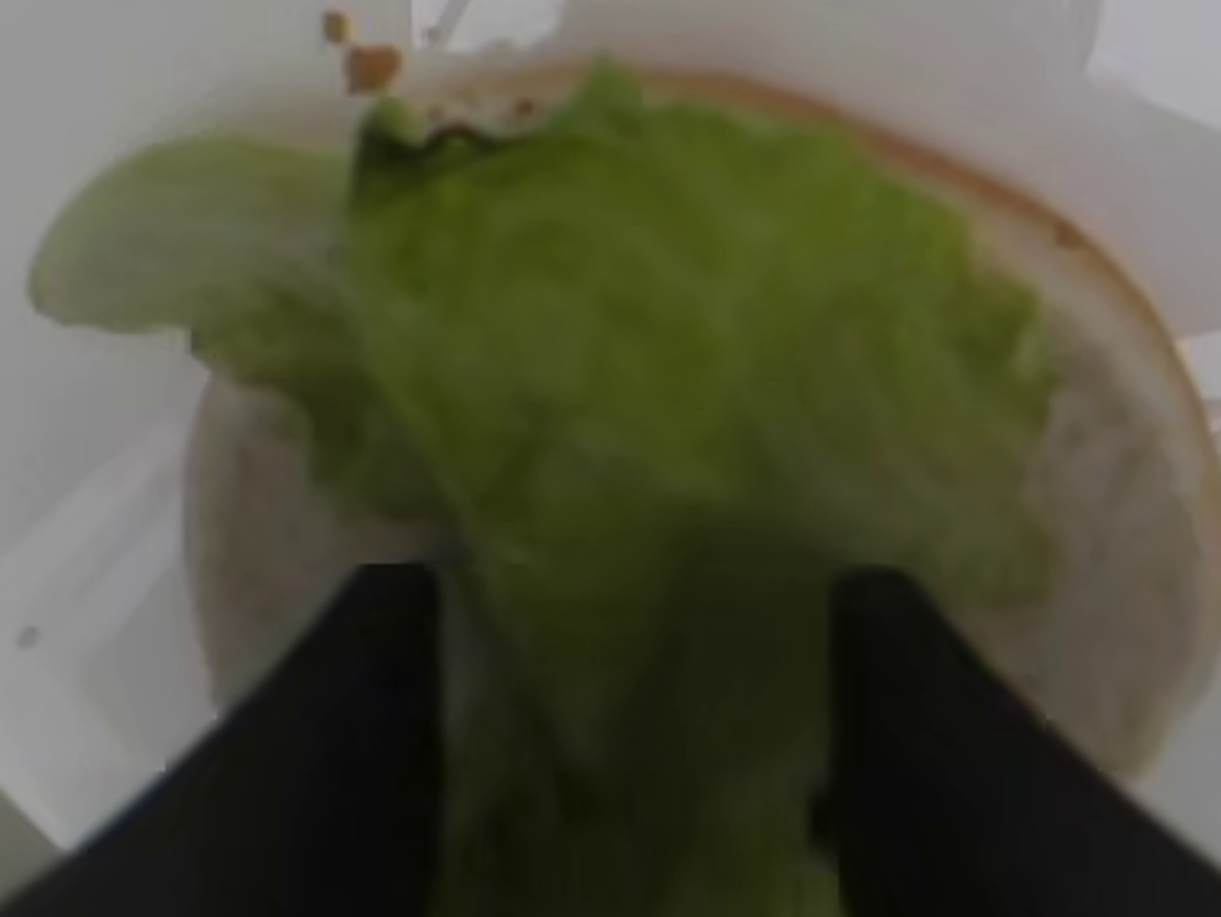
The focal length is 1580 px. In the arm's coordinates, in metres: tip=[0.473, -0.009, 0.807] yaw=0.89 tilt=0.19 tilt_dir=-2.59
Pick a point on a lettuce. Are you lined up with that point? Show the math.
Lettuce: pixel (668, 367)
Going straight down, the gripper lands at: (638, 693)
Gap right in the image ≈ 0.002 m
Gap up in the image ≈ 0.028 m
Image right, in the arm's axes = (cos(yaw), sin(yaw)) = (cos(0.89), sin(0.89)) = (0.629, 0.777)
Image up, in the arm's axes = (-sin(yaw), cos(yaw)) = (-0.777, 0.629)
Move = gap right × image right + gap up × image up = 0.002 × (0.629, 0.777) + 0.028 × (-0.777, 0.629) = (-0.020, 0.019) m
New position = tip + move = (0.473, -0.009) + (-0.020, 0.019) = (0.453, 0.010) m
Length of the move = √((-0.020)² + 0.019²) = 0.028 m
Lined up (within 0.02 m)? 0.028 ≥ 0.02, so no
